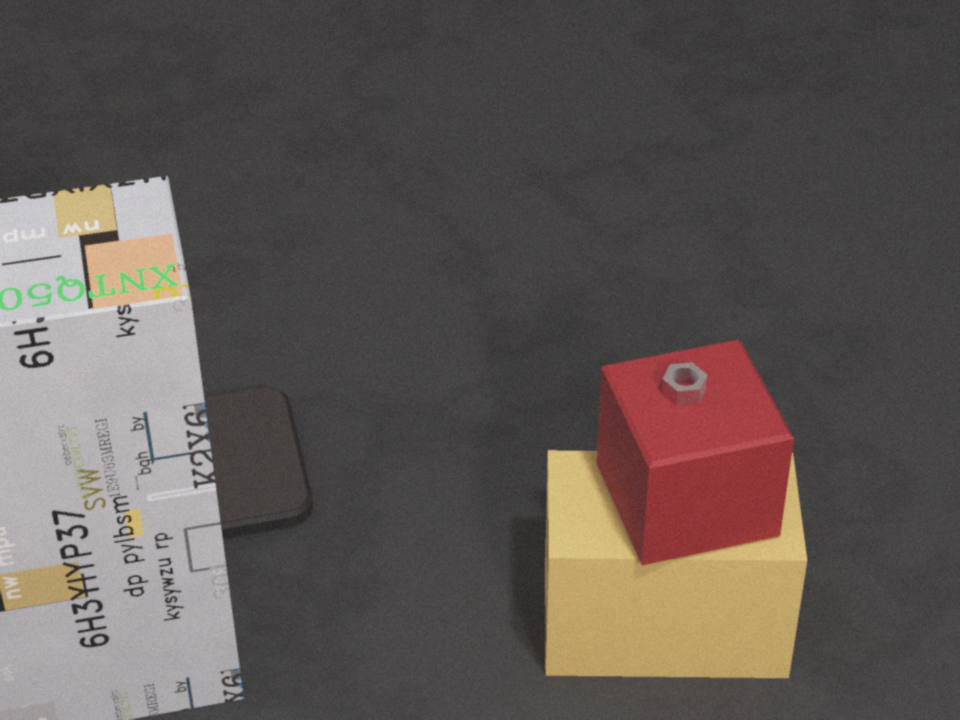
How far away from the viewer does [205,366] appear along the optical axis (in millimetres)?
849

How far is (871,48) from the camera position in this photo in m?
1.017

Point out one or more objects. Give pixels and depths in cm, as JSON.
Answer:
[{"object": "nut", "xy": [684, 376], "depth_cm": 67.6}]

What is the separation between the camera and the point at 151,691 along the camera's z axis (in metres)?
0.708

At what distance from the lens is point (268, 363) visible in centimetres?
85.1

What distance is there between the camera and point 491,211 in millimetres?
924

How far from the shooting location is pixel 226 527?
774 mm

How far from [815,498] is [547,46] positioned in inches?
12.72

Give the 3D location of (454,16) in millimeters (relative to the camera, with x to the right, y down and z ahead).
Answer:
(-13, -174, 1040)

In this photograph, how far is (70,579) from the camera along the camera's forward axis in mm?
662

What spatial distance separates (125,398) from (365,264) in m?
0.292

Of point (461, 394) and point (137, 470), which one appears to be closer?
point (137, 470)

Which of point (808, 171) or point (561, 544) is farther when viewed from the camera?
point (808, 171)

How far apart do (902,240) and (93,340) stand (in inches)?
17.06

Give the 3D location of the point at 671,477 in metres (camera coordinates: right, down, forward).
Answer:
(0.061, 0.038, 0.657)

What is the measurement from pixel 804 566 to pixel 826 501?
10.7 cm

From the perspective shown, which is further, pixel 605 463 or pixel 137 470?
pixel 605 463

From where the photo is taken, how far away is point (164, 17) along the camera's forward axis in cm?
104.0
